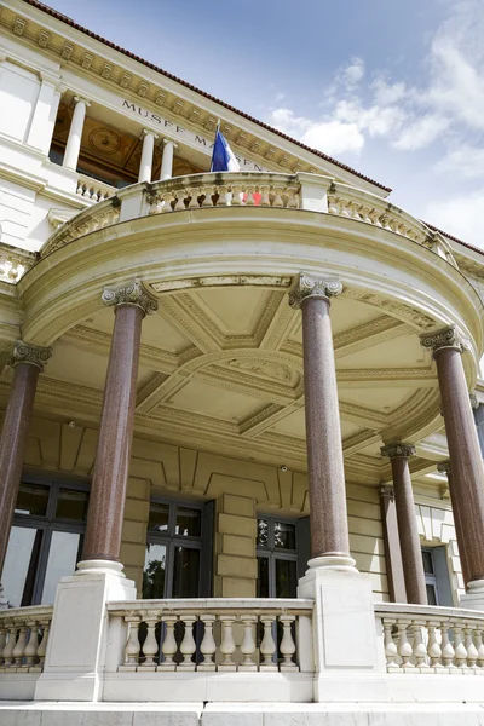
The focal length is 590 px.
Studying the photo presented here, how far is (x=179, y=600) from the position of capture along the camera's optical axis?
279 inches

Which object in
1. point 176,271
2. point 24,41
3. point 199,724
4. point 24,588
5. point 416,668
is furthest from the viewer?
point 24,41

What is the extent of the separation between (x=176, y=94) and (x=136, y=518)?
12.9 meters

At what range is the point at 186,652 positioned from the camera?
271 inches

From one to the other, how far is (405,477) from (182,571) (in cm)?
636

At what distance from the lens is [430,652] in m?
7.44

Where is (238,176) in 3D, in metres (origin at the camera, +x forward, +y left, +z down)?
(10.46, 0.05, -3.30)

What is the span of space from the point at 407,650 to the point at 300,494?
1025 centimetres

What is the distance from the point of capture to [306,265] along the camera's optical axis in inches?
392

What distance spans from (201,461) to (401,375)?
19.5 ft

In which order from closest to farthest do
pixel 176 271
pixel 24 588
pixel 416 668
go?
pixel 416 668
pixel 176 271
pixel 24 588

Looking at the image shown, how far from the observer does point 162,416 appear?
15516mm

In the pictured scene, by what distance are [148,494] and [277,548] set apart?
14.3 feet

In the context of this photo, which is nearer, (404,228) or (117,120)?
(404,228)

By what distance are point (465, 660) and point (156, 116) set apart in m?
17.2

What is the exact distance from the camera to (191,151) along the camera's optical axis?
19109 mm

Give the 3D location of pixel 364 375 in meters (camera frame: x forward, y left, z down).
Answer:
(13.88, -2.87, 0.30)

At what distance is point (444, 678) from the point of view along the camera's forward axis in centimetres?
719

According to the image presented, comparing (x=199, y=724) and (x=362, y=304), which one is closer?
(x=199, y=724)

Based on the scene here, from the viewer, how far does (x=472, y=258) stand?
2239 centimetres

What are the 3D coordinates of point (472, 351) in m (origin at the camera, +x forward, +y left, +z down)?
(11.84, -4.60, -0.23)

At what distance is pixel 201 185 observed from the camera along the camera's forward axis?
10.5 m

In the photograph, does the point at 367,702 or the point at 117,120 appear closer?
the point at 367,702
